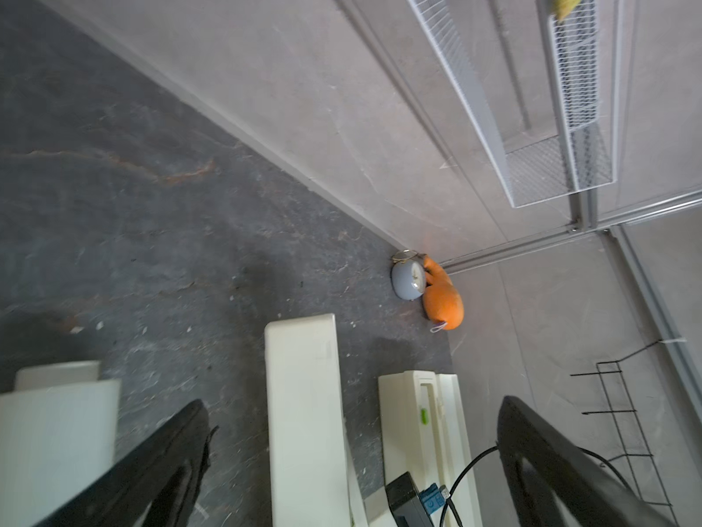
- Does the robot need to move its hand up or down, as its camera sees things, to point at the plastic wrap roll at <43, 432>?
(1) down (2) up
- 1
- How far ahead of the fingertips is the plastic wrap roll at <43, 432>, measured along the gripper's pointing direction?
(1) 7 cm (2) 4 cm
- 2
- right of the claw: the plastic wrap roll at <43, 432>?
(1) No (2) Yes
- 1
